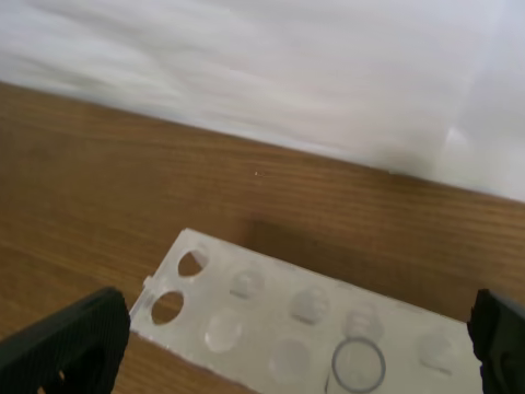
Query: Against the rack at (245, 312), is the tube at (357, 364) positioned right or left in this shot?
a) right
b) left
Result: a
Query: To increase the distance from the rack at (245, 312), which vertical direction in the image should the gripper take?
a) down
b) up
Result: b
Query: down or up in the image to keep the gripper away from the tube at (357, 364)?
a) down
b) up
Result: b
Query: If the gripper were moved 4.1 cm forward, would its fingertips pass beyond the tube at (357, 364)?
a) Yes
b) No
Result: a
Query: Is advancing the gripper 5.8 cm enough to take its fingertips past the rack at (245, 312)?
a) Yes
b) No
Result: a
